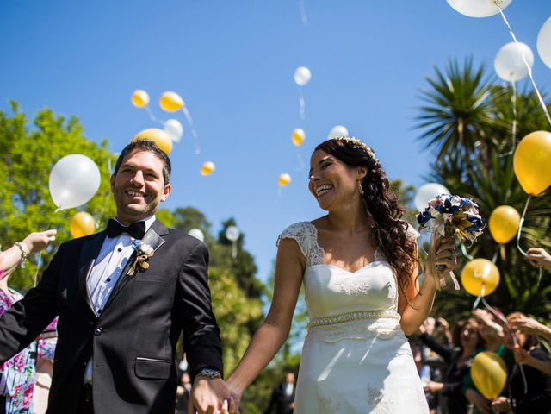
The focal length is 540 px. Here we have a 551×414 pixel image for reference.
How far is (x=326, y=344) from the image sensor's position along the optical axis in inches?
107

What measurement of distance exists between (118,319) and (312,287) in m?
0.98

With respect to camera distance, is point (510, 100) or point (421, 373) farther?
point (510, 100)

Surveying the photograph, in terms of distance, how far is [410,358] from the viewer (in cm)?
276

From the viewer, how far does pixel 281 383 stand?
13047mm

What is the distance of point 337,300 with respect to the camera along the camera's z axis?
2746 mm

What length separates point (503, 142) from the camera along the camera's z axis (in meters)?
14.1

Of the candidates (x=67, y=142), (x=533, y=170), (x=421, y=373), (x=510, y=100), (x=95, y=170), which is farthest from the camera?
(x=67, y=142)

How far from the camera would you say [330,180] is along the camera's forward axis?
3018 millimetres

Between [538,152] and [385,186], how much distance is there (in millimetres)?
2188

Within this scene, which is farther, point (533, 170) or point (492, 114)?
point (492, 114)

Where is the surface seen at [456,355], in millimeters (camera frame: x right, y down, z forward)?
(2167, 1776, 6484)

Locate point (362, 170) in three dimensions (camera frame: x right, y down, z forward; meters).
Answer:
(0.52, -0.22, 3.20)

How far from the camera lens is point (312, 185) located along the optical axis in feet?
10.2

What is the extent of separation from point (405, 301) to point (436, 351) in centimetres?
408

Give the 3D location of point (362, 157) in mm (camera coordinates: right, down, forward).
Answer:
(512, -290, 3178)

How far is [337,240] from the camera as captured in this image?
3.03 metres

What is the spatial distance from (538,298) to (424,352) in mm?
4190

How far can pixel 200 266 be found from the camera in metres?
2.62

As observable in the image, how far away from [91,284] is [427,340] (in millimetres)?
5070

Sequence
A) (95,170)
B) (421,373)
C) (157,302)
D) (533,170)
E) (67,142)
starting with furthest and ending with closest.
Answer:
1. (67,142)
2. (421,373)
3. (95,170)
4. (533,170)
5. (157,302)

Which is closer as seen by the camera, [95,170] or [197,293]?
[197,293]

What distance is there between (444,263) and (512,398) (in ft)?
9.80
